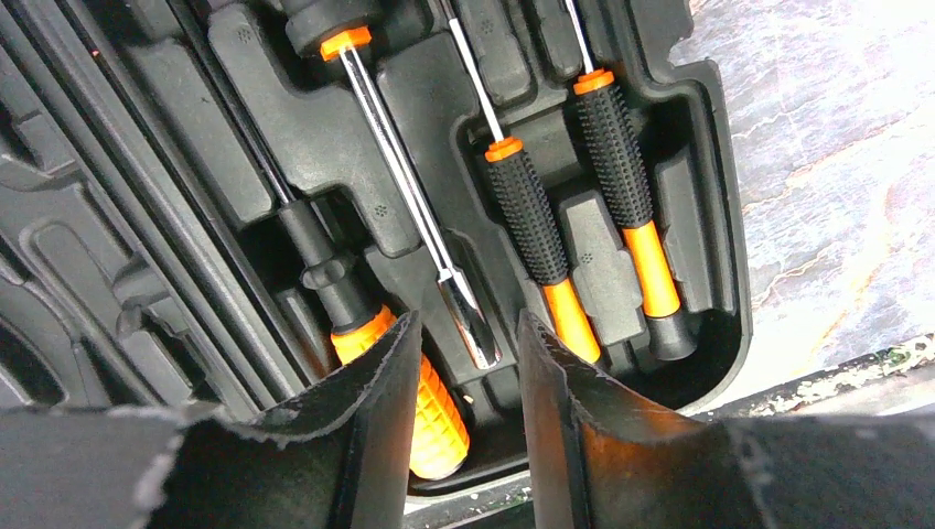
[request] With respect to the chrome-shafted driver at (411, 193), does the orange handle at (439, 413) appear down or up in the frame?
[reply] down
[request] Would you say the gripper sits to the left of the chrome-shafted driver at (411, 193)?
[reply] no
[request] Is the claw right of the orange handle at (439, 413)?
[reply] yes
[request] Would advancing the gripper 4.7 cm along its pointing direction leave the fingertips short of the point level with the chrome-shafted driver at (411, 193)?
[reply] no
